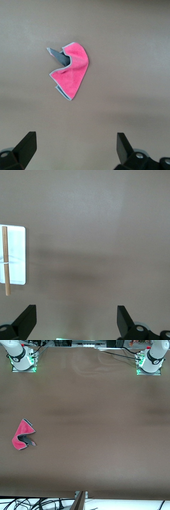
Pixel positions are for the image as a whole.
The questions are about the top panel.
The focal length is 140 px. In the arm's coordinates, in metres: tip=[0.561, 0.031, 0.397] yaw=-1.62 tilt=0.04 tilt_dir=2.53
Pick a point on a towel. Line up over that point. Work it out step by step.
Towel: at (73, 71)
Spot straight below the gripper: (85, 86)
Offset right in the image ≈ -0.042 m
Offset up in the image ≈ 0.062 m
Image right, in the arm's axes = (cos(yaw), sin(yaw)) = (cos(-1.62), sin(-1.62)) = (-0.049, -0.999)
Image up, in the arm's axes = (-sin(yaw), cos(yaw)) = (0.999, -0.049)
Move = offset right * image right + offset up * image up = -0.042 * (-0.049, -0.999) + 0.062 * (0.999, -0.049) = (0.064, 0.039) m
Target = tip + move = (0.561, 0.031) + (0.064, 0.039) = (0.625, 0.070) m
Length of the move = sqrt(0.064^2 + 0.039^2) = 0.075 m
Lined up to begin with (within 0.02 m)? 0.075 >= 0.02, so no
